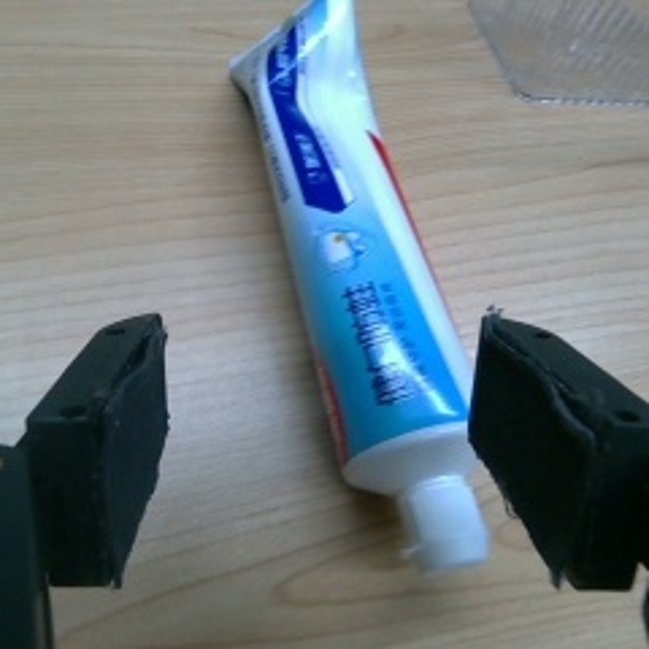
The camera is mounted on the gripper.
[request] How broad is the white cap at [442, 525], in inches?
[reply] 0.7 inches
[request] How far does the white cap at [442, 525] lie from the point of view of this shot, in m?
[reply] 0.131 metres
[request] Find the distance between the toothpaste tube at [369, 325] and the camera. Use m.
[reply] 0.140 metres
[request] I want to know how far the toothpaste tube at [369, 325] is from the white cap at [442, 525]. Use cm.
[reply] 4.8 centimetres
